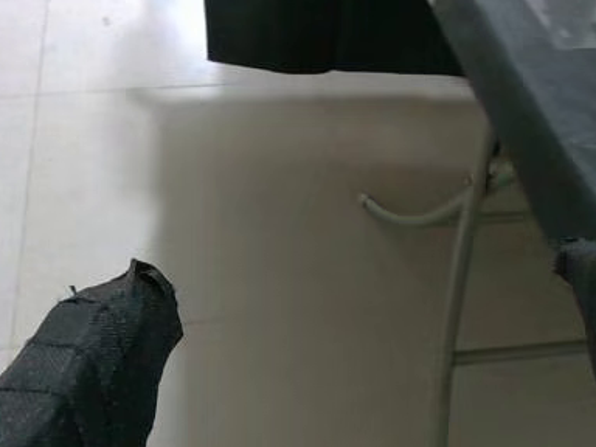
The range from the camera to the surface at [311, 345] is 859mm.
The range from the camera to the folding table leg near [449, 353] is 771mm.
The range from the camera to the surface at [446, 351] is 767mm.
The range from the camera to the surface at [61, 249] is 929mm.
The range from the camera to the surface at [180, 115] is 1137mm.
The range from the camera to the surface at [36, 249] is 926mm.
